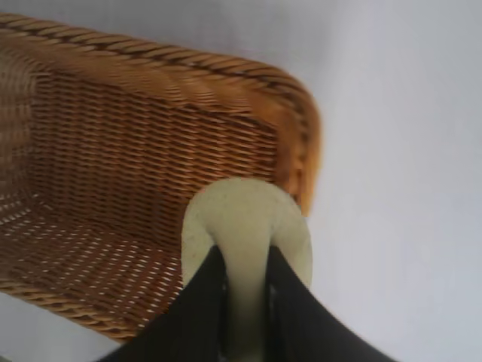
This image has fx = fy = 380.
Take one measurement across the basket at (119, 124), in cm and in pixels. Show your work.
Physical size: about 18.6 cm
Edges: (111, 337), (167, 45)
Size in the image = sqrt((167 - 111)^2 + (337 - 45)^2) = 297 px
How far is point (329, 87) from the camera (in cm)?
27.3
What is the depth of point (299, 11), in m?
0.271
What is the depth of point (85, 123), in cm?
32.1
